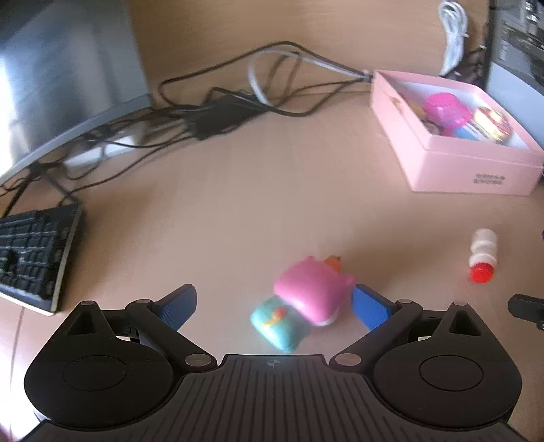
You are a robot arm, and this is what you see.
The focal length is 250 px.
**Question:** Checking: how far is the desk near [237, 204] from my camera right now? [mm]
**Answer:** 254 mm.

**Question:** Next, the distance between the surface at [302, 126] and the desk near [237, 204]. [mm]
**Answer:** 157 mm.

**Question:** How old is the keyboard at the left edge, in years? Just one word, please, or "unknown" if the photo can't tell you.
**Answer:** Unknown

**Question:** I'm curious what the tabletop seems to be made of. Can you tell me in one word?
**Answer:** Wood

**Question:** Checking: how far is the surface at [96, 226] from my camera right now? [mm]
**Answer:** 265 mm.

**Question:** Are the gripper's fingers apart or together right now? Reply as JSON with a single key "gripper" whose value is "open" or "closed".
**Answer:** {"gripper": "open"}

**Question:** distance from camera to the surface at [458, 155]? [mm]
**Answer:** 188 mm.

